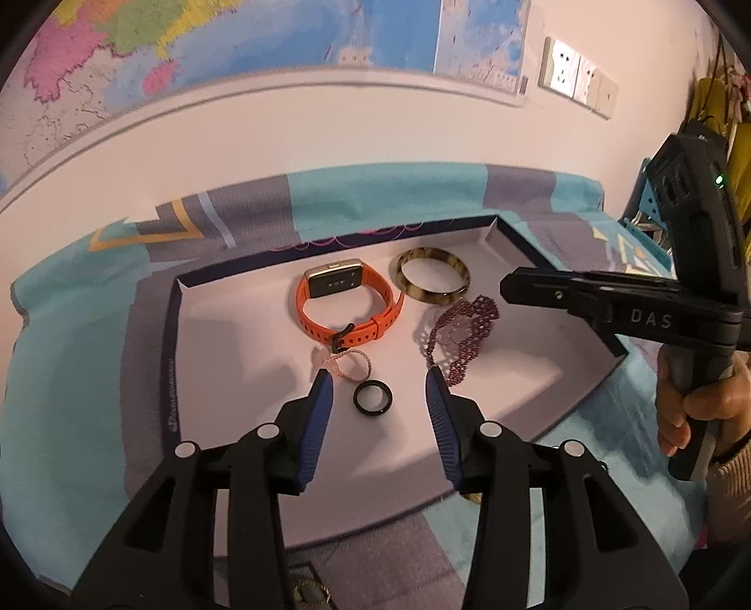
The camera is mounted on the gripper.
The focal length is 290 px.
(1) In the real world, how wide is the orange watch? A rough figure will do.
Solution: 3 in
